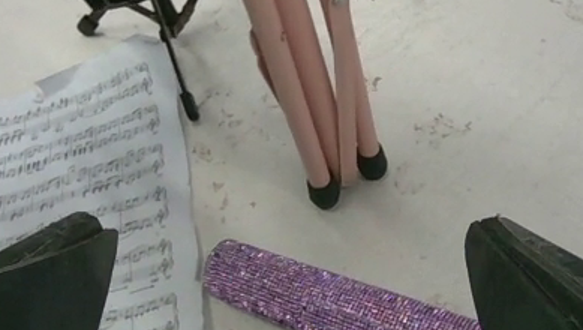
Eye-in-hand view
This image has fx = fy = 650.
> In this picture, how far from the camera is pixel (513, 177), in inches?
16.0
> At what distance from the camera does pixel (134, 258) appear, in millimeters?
439
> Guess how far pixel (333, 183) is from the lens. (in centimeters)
40.6
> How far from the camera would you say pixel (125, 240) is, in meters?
0.450
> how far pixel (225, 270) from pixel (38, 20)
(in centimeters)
38.9
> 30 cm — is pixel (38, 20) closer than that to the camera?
no
